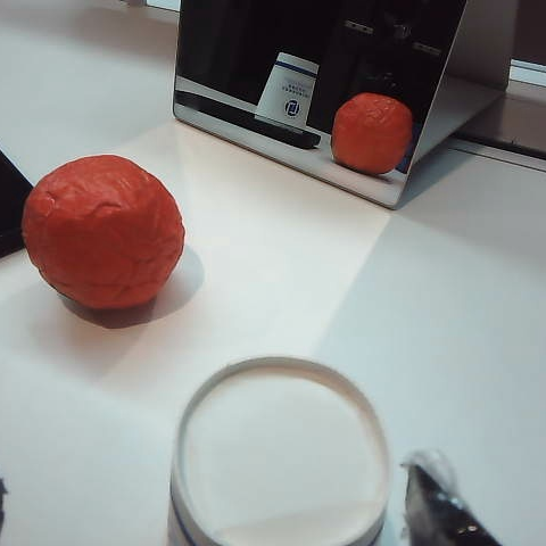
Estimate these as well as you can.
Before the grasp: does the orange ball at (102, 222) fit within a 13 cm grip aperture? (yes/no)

yes

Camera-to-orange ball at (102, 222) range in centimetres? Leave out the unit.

22.2

